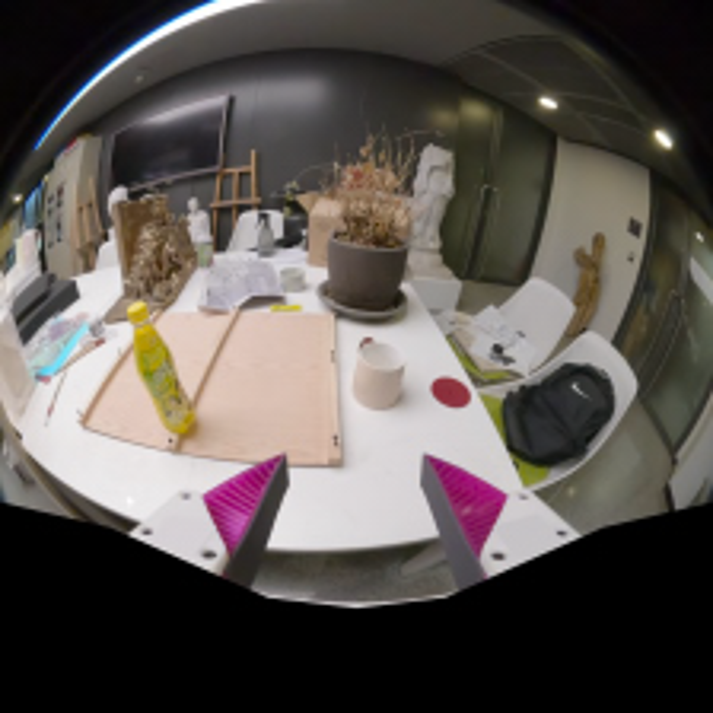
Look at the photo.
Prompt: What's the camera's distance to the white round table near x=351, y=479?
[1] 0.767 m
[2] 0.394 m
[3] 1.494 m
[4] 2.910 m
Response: [2]

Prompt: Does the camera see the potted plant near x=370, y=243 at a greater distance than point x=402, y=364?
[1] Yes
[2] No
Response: [1]

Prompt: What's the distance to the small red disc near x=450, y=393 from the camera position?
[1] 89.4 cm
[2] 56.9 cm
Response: [2]

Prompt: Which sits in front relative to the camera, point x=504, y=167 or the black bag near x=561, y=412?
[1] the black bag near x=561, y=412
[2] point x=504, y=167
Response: [1]

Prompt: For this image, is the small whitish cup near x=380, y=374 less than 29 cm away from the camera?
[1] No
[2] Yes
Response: [1]

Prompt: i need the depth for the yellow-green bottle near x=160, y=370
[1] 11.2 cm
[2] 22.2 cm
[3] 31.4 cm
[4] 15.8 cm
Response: [3]

